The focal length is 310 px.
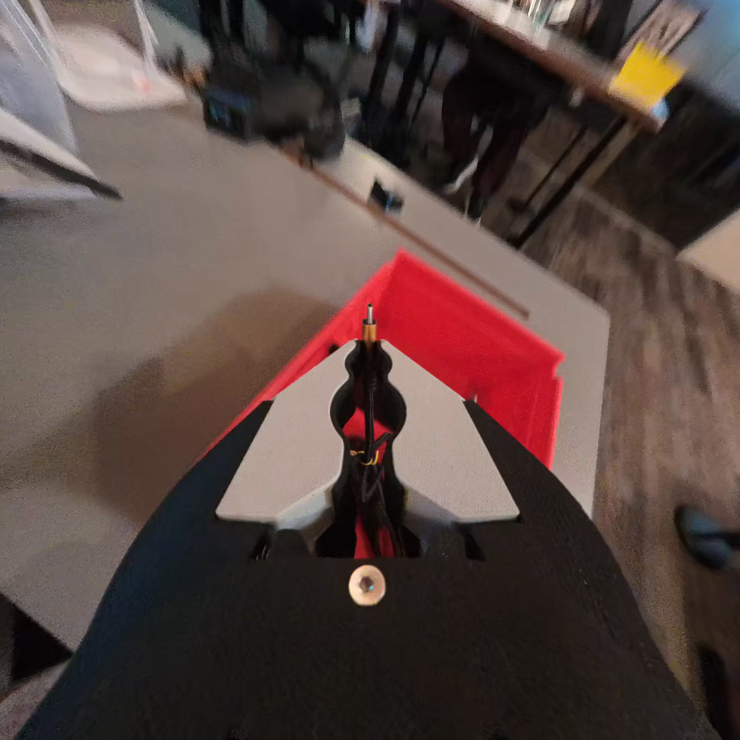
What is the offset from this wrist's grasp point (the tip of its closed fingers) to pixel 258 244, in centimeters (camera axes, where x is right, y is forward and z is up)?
(-14.9, 26.4, 15.6)

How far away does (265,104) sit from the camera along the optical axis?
539mm

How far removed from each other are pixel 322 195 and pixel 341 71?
6.047 ft

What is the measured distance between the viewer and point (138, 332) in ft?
1.003

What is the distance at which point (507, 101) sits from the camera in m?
1.355

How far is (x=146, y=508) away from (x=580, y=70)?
1777mm

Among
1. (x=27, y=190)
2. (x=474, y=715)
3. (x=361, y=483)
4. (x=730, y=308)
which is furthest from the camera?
(x=730, y=308)

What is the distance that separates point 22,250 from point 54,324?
101mm

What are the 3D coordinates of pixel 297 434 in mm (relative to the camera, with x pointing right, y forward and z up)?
(-20, 84, -18)

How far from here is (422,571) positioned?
52 mm

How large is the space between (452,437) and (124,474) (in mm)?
278

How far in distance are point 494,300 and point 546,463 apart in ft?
1.105

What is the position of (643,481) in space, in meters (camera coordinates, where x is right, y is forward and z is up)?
(1.228, 1.396, -0.503)

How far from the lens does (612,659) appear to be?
0.043 meters

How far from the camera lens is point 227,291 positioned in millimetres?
363

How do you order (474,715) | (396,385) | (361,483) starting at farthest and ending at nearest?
(361,483) > (396,385) > (474,715)

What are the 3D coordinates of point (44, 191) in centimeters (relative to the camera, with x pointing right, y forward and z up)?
(-27.6, 26.3, 15.1)

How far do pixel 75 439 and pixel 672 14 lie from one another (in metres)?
2.889

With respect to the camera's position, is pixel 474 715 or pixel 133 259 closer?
pixel 474 715

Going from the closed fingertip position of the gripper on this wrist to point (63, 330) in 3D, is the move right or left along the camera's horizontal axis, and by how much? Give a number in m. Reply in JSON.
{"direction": "left", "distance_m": 0.281}

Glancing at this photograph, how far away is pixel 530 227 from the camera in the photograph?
184.4 centimetres

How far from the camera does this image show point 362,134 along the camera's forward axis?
6.225 ft

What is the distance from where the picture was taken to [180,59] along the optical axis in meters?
0.571

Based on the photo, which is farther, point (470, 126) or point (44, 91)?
point (470, 126)

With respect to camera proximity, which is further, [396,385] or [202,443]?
[202,443]

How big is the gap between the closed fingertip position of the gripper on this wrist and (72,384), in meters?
0.279

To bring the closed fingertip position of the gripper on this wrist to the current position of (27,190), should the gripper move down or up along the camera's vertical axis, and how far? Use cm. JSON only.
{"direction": "up", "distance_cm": 13.6}
